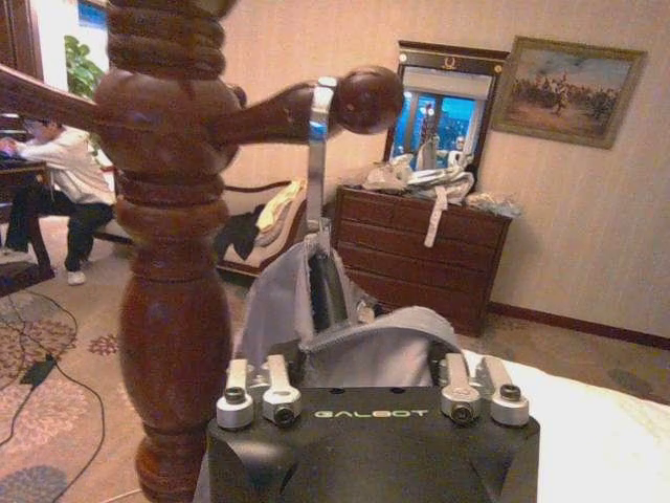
### Judge whether the dark wooden peg seen at <284, 112> lies more than 0.09 metres away from the camera.
[a] Yes
[b] No
a

### Estimate depth: the turned wooden coat-stand post seen at <169, 274>.
[a] 0.60 metres
[b] 0.27 metres
b

### How far away does the surface at <56, 42> sit from the point where this was shot?
[a] 3.88 metres
[b] 2.56 metres
[c] 5.88 metres
a

### i need the depth for the surface at <400, 145>
[a] 1.46 metres
[b] 3.16 metres
b

### What is the depth value of the surface at <245, 57>?
[a] 3.28 metres
[b] 1.71 metres
[c] 0.89 metres
[d] 0.47 metres
a

### please estimate depth for the surface at <478, 44>
[a] 4.29 metres
[b] 6.35 metres
[c] 2.89 metres
c

### Compare the depth of the surface at <537, 387> and the surface at <38, 268>; which is closer to the camera?
[a] the surface at <38, 268>
[b] the surface at <537, 387>
b

### Find the depth of the surface at <461, 198>.
[a] 2.81 metres
[b] 0.89 metres
[c] 1.58 metres
a

